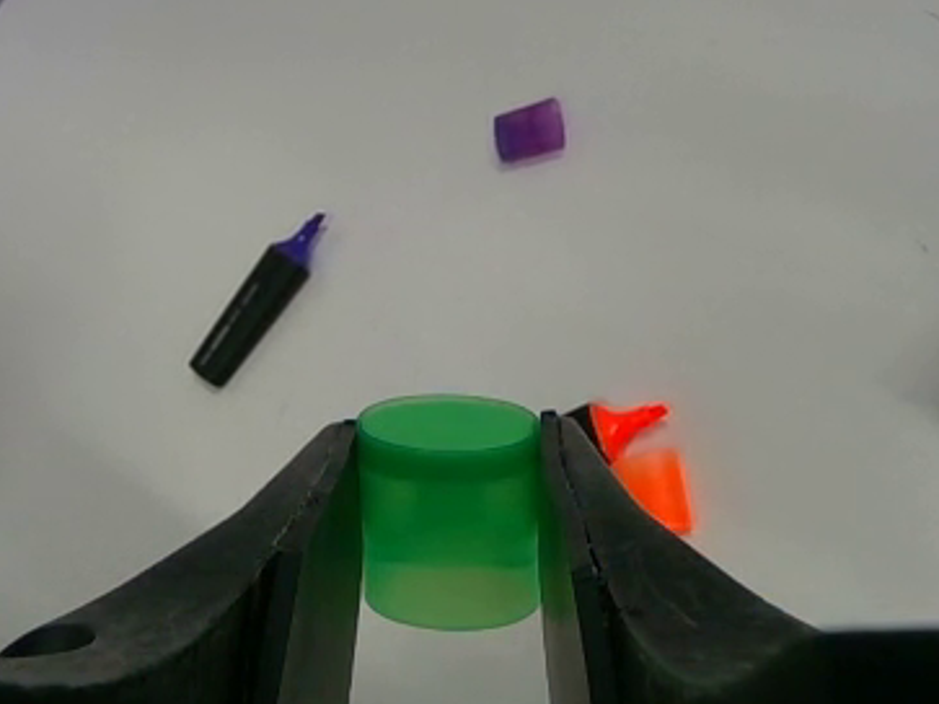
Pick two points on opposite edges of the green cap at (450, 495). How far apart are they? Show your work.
Real span ≈ 3.1 cm
Edges: (450, 397), (450, 627)
Span in pixels = 627 - 397 = 230 px
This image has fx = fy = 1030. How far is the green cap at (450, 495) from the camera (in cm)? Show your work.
Distance = focal length · real span / span in pixels = 1030 · 3.1 / 230 = 13.9 cm
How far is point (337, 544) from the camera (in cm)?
11.0
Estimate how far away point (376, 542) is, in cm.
13.6
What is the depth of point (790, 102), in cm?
43.6
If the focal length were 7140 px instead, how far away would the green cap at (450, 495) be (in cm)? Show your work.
Distance = focal length · real span / span in pixels = 7140 · 3.1 / 230 = 96.2 cm
